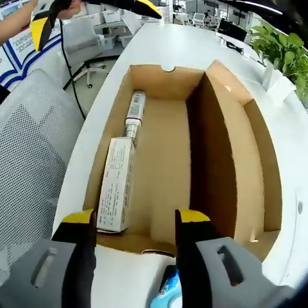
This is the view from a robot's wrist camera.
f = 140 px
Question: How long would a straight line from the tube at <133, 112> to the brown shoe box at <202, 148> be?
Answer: I get 13.8 centimetres.

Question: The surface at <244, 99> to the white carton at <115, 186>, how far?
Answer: Roughly 34.4 centimetres in a straight line.

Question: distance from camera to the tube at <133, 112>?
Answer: 23.8 centimetres or so.

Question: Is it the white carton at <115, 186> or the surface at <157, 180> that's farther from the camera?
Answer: I'd go with the surface at <157, 180>.

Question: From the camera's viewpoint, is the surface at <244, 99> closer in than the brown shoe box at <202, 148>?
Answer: nope

